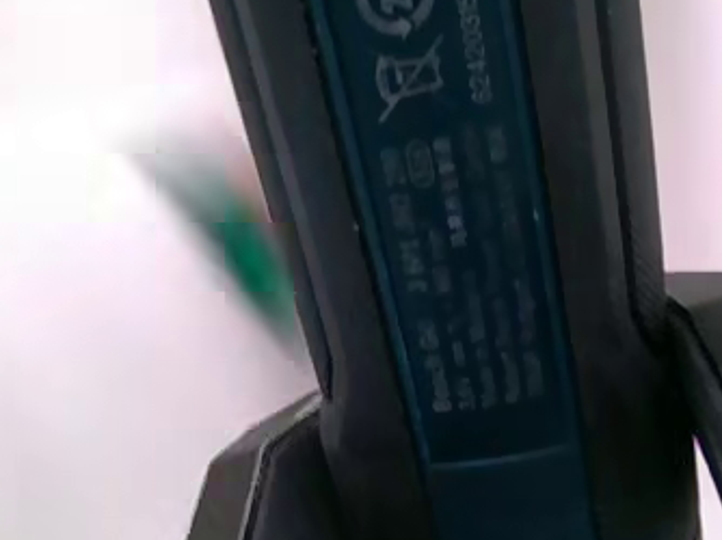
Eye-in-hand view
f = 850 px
Prompt: Does the spot at (578, 264) lie beyond 3 centimeters of the camera?
(A) Yes (B) No
Response: A

Prompt: How far is it from the spot at (506, 109) over to the spot at (424, 232)?
Response: 1.1 centimeters

Prompt: Let me know the depth of the spot at (424, 232).
(A) 6.5 centimeters (B) 26.1 centimeters (C) 52.5 centimeters (D) 13.0 centimeters
Response: A

Prompt: distance camera the spot at (560, 504)
(A) 7.2 centimeters (B) 4.5 centimeters
Response: A

Prompt: So how far is the spot at (560, 504) from the spot at (578, 264)?
Response: 2.2 centimeters

Prompt: Camera-to-spot at (506, 109) range?
(A) 9.1 centimeters (B) 4.3 centimeters (C) 6.2 centimeters
Response: C

Prompt: Has the spot at (396, 478) got more than 3 centimeters of space between it and the camera?
(A) No (B) Yes
Response: B

